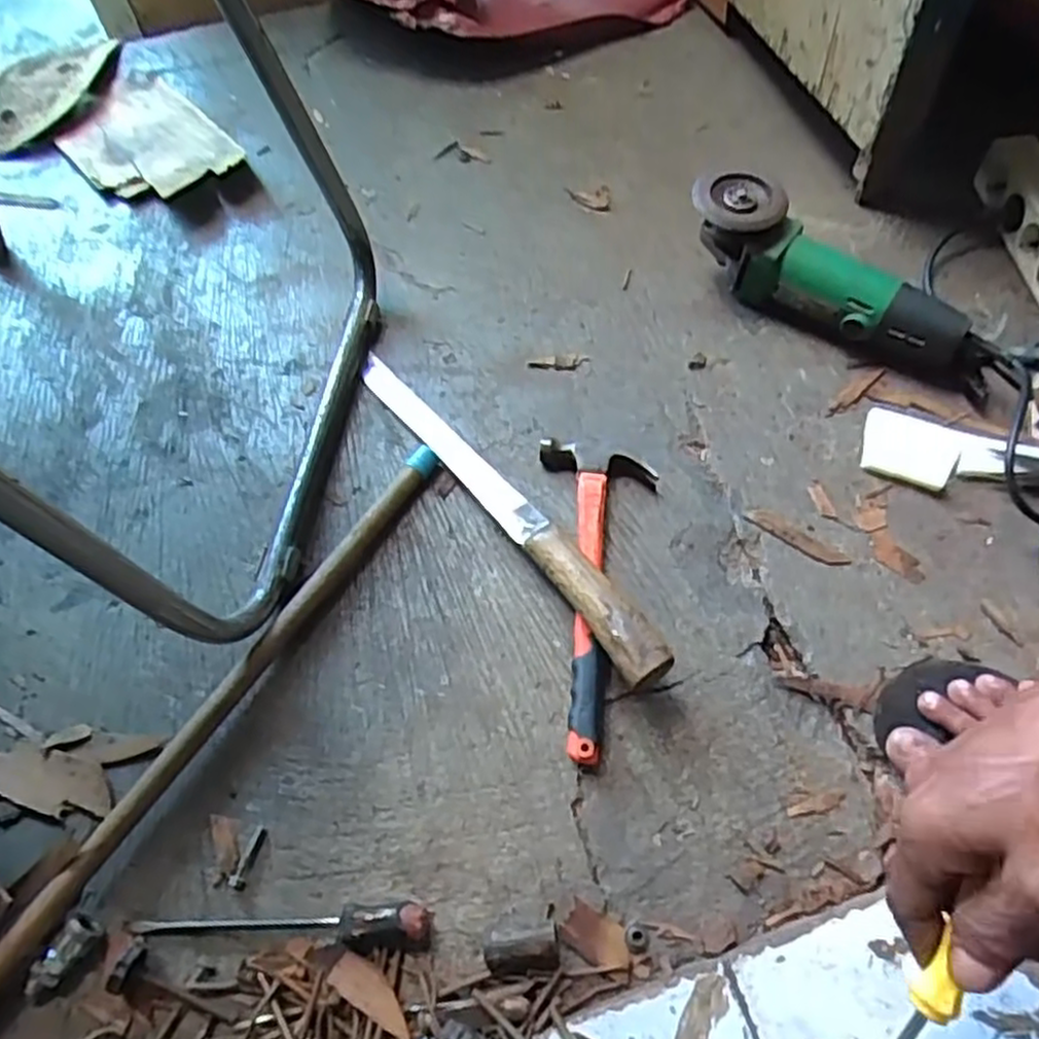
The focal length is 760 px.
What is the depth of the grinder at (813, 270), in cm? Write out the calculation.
Opposite edges: (693, 184), (952, 365)
True size across the line of sight ≈ 28.7 cm
Size in pixels = sqrt((952 - 693)^2 + (365 - 184)^2) = 316 px
Distance from the camera = focal length * true size / size in pixels = 760 * 28.7 / 316 = 69.0 cm
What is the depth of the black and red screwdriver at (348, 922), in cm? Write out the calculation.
Opposite edges: (132, 922), (431, 920)
True size across the line of sight ≈ 19.1 cm
Size in pixels = sqrt((431 - 132)^2 + (922 - 920)^2) = 299 px
Distance from the camera = focal length * true size / size in pixels = 760 * 19.1 / 299 = 48.5 cm
